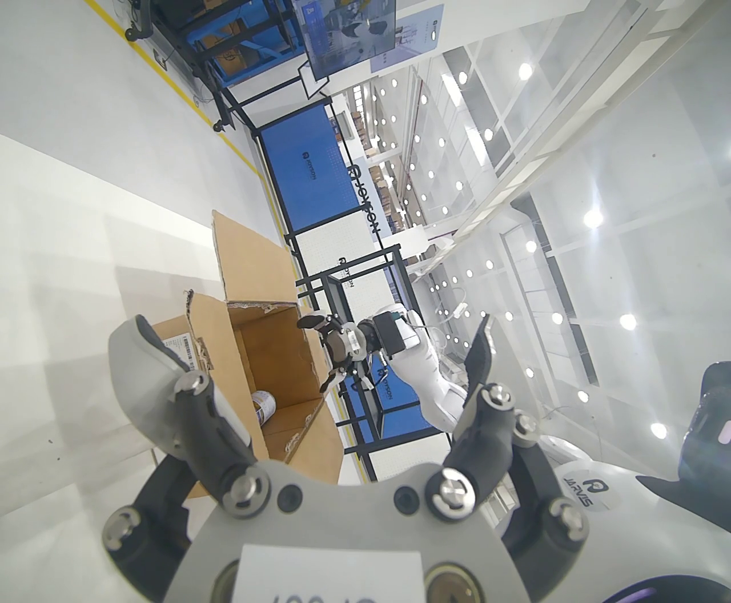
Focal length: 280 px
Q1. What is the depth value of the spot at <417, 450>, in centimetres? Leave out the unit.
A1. 330

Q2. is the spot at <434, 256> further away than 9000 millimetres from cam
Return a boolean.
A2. False

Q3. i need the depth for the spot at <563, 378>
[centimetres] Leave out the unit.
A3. 481

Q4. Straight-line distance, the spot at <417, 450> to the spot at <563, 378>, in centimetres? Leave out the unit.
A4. 345

